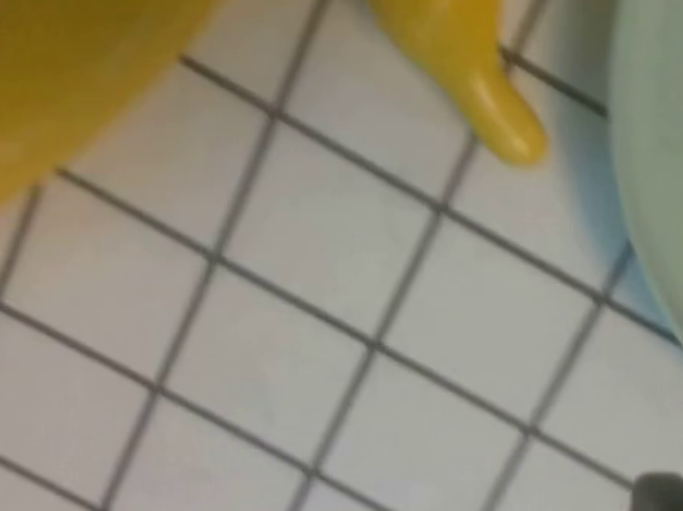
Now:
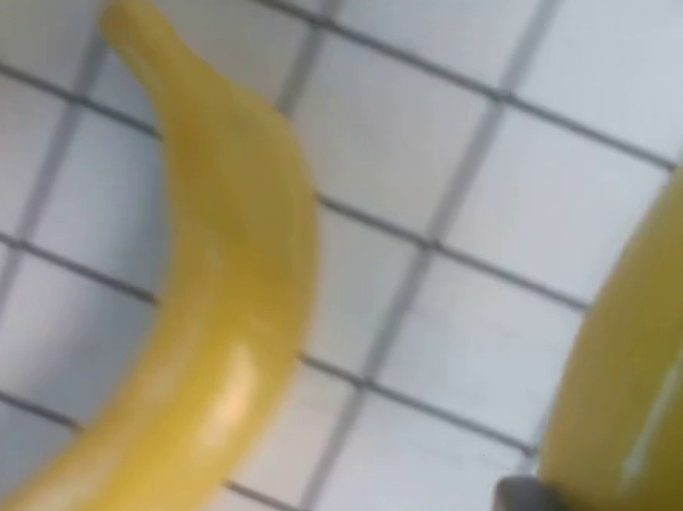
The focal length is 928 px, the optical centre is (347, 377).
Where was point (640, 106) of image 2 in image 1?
out of view
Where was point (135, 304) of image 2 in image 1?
out of view
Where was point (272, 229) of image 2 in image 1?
out of view
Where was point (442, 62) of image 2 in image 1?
out of view
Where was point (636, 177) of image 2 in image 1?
out of view
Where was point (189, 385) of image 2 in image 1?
out of view
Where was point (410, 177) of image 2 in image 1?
out of view
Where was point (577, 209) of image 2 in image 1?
out of view
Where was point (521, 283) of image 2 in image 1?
out of view
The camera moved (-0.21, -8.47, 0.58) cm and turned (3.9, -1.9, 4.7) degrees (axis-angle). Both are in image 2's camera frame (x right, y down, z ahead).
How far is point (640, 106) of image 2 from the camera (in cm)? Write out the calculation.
In image 1: out of view, so can't triangulate
Estimated depth ≈ 22.6 cm
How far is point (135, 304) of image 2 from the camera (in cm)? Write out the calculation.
In image 1: out of view, so can't triangulate
Estimated depth ≈ 24.2 cm
